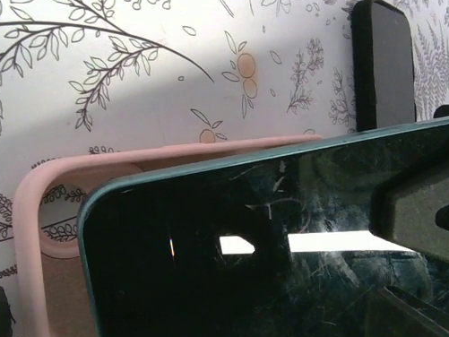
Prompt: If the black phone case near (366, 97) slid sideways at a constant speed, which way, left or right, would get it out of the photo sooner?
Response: right

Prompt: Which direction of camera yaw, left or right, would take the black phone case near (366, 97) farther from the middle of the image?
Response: left

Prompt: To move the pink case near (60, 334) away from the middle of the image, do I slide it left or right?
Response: left

